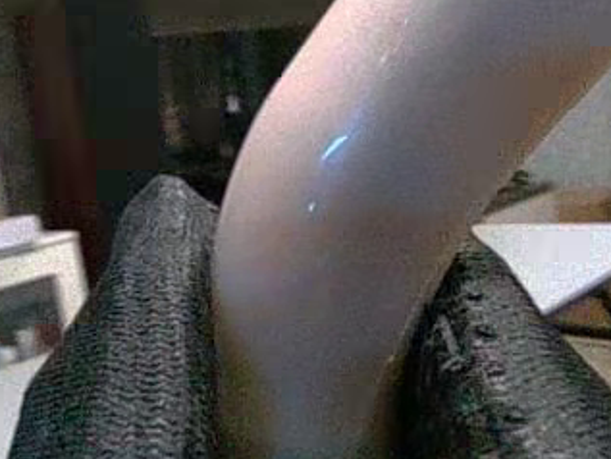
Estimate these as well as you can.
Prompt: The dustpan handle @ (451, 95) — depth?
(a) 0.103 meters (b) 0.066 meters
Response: b

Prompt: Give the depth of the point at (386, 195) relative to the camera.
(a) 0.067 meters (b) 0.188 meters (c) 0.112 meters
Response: a

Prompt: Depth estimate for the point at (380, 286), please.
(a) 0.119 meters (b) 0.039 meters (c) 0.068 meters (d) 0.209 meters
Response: c

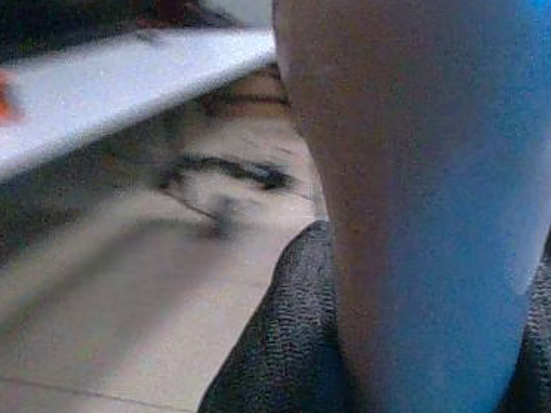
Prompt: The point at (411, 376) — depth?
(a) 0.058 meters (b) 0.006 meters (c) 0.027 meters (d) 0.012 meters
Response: a

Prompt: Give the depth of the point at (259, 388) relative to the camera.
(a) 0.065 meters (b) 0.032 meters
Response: a

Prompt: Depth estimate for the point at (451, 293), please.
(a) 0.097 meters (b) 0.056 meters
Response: b

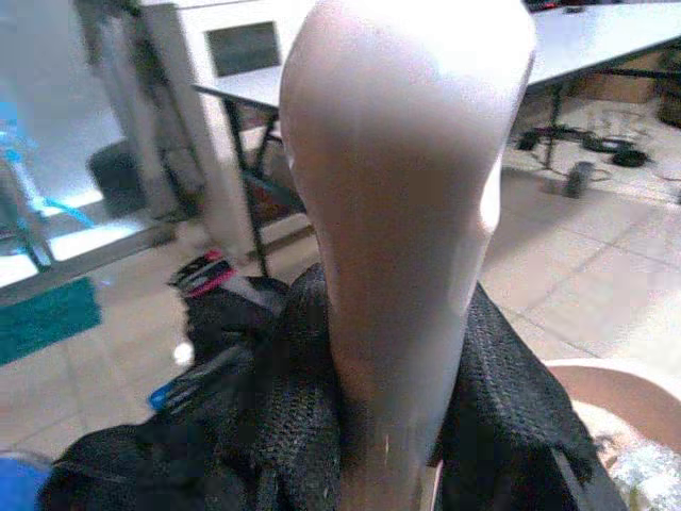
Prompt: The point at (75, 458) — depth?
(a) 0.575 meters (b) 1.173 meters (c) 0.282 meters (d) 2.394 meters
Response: a

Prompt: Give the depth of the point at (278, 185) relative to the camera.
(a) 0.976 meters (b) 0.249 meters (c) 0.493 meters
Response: a

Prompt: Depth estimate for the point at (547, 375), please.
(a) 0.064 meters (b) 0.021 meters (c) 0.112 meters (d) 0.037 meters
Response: a

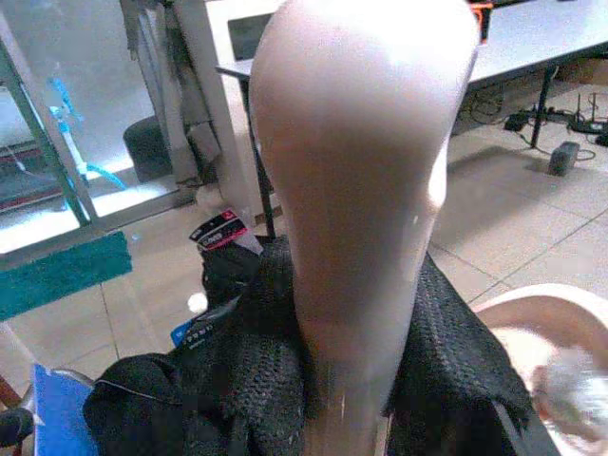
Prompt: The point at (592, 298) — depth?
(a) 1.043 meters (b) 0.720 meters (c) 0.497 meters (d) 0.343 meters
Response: c

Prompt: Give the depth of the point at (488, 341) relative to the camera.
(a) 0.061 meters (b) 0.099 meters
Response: a

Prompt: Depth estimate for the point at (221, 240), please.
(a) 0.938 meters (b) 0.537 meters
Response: a

